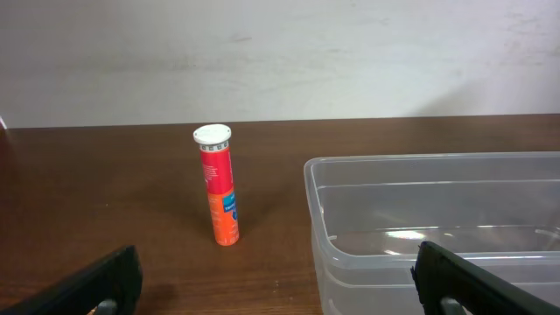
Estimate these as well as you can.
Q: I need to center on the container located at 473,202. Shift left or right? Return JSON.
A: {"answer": "right"}
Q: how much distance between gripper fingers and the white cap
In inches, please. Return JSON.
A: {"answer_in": 7.4}
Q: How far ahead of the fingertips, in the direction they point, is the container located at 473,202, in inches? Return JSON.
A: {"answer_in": 8.1}
